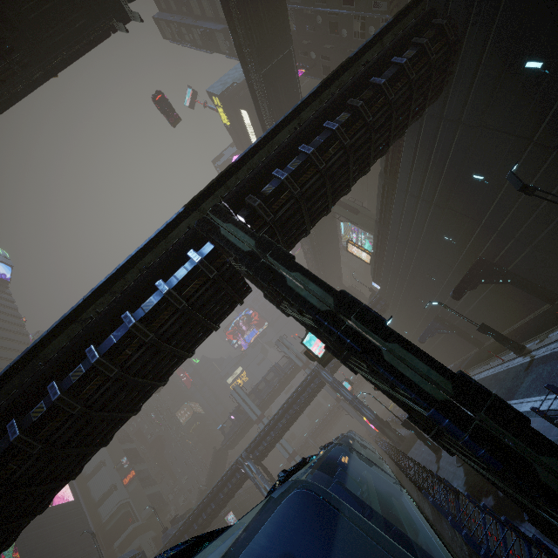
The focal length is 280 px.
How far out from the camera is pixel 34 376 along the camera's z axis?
7.95 meters

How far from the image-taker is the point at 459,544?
1063 centimetres

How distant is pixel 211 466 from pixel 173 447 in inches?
1194

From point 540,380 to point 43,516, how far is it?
180 ft

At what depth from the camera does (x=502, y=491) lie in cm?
664

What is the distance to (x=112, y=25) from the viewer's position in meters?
18.4

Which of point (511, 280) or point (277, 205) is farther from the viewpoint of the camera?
point (511, 280)

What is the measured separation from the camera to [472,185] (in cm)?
1634

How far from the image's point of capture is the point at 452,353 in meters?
35.3

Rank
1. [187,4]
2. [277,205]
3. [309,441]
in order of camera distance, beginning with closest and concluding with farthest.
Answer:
1. [277,205]
2. [187,4]
3. [309,441]

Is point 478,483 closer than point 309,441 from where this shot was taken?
Yes

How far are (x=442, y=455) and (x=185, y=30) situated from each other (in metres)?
58.3

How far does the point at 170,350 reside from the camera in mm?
9000

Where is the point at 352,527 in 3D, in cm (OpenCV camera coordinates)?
(93, 315, 353)

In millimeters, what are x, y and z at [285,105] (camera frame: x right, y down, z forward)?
(638, -16969, 27219)

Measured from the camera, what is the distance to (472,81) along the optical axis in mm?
12438

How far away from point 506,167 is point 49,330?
67.3 feet

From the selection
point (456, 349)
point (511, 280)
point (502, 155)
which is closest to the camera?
point (502, 155)

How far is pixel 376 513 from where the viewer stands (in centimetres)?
515

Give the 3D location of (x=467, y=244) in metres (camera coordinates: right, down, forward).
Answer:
(13.73, -2.51, 20.30)

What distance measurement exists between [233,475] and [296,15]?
165 ft

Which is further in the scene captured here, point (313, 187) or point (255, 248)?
point (313, 187)

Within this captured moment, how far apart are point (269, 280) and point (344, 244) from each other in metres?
52.5
